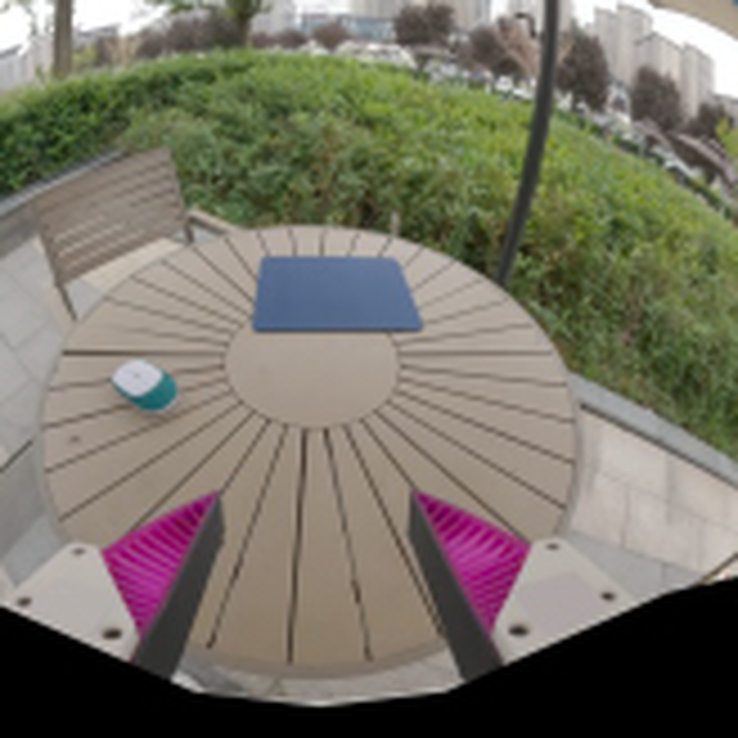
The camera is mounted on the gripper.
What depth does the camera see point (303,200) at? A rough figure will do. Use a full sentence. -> The estimated depth of point (303,200) from the camera is 196 cm.
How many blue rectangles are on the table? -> Just one.
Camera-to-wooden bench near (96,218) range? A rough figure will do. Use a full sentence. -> As far as I can tell, the wooden bench near (96,218) is 84 cm from the camera.
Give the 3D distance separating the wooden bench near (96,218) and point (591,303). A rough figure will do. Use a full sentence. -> Point (591,303) lies at a distance from the wooden bench near (96,218) of about 196 cm.
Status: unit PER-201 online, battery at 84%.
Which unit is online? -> The unit online is PER-201.
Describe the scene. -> A round slatted table stands on an outdoor paved area, with a flat blue rectangle and a small white and teal object on it. Two gripper fingers with magenta ribbed inner sides reach in from the bottom. Behind the table are a slatted bench, a thick green hedge, and trees and tall buildings in the distance.
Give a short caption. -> Gripper over a round outdoor table
